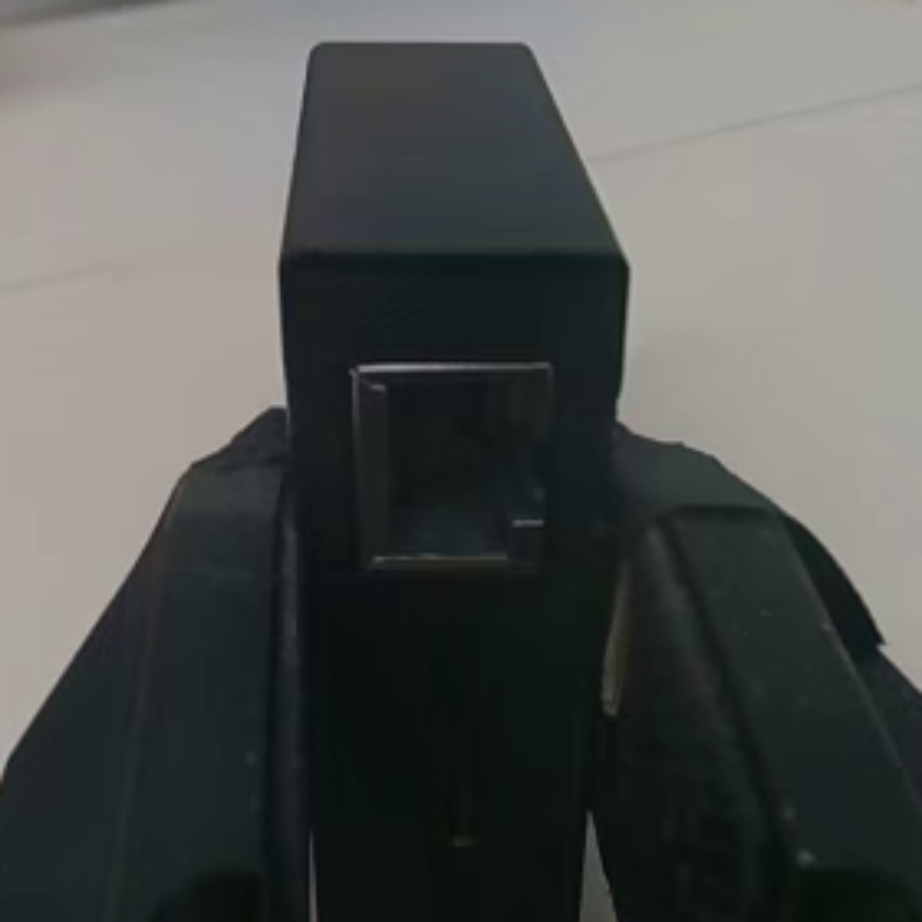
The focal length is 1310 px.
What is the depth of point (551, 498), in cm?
7.8
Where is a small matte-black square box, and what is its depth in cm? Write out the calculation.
Pixel: (449, 363)
Endpoints: (291, 502), (607, 502)
Span in the image = 607 − 291 = 316 px
True span ≈ 1.9 cm
Depth = focal length × true span / span in the image = 1310 × 1.9 / 316 = 7.9 cm
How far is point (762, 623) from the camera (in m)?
0.069
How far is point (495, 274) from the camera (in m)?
0.075
